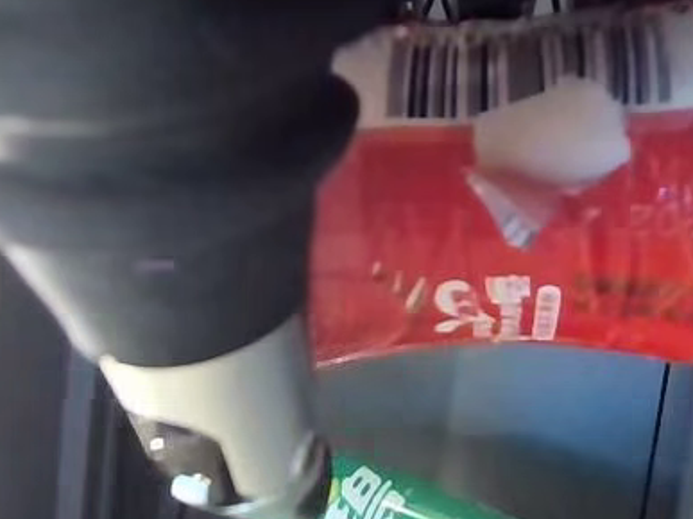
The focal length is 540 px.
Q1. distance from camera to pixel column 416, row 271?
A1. Approximately 8.5 cm.

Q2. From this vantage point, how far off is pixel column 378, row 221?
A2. Its depth is about 8.5 cm.

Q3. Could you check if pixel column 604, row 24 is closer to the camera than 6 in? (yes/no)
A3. Yes.

